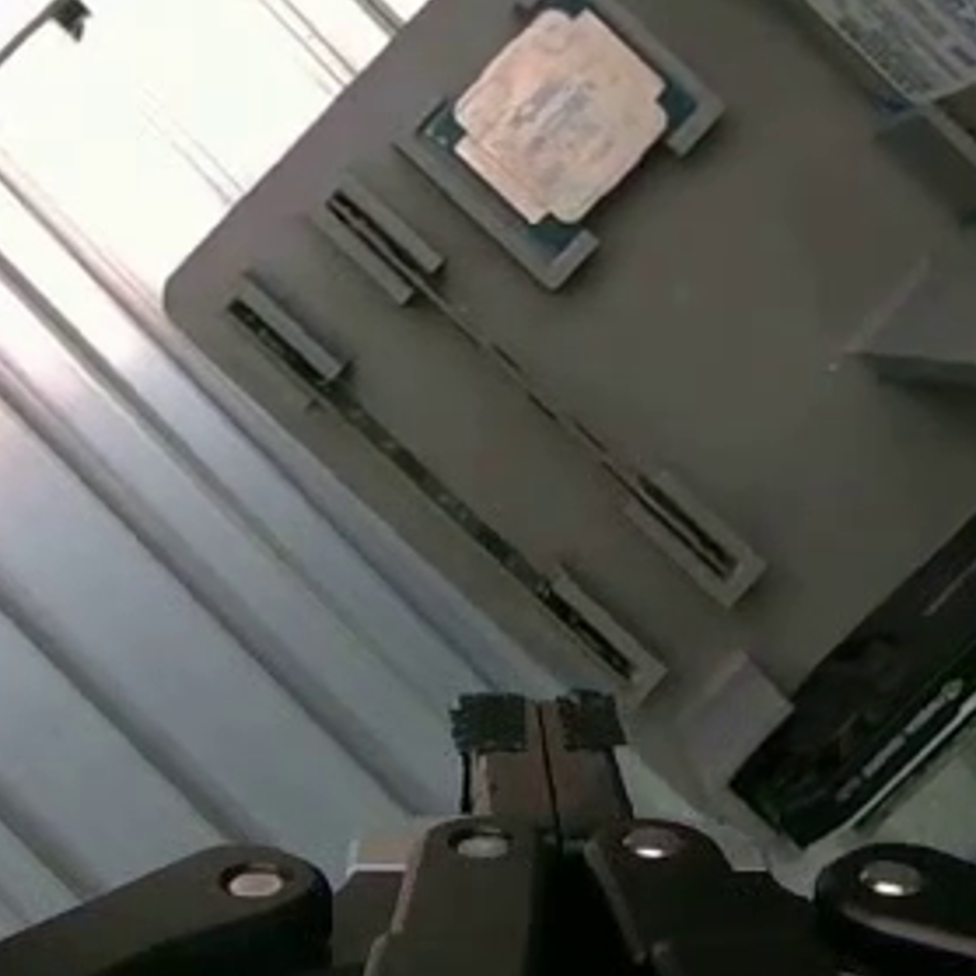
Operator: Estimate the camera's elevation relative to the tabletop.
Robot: It's 36.8 cm up.
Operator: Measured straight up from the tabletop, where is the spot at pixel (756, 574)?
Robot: Its height is 3.0 cm.
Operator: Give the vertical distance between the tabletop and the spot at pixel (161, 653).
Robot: Its height is 0.0 cm.
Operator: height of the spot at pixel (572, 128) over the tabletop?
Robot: Its height is 2.3 cm.
